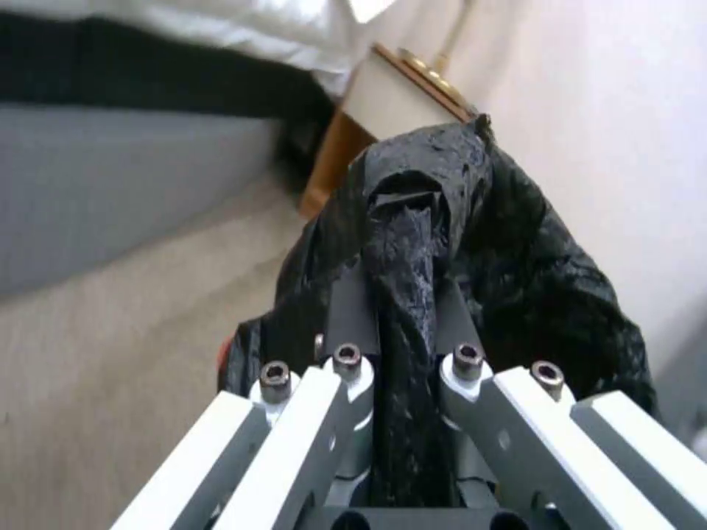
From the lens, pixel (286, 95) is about 913 mm away.
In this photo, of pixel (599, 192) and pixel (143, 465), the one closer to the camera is pixel (143, 465).
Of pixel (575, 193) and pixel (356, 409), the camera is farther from pixel (575, 193).
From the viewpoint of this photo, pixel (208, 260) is 730 mm away.
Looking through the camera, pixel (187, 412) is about 486 mm away.
